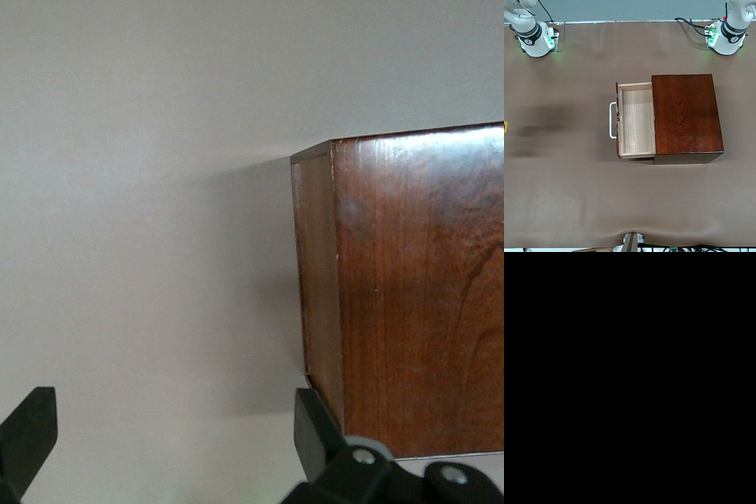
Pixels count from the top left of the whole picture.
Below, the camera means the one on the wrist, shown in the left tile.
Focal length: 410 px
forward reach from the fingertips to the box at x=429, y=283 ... 24 cm.
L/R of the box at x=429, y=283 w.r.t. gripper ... Right.
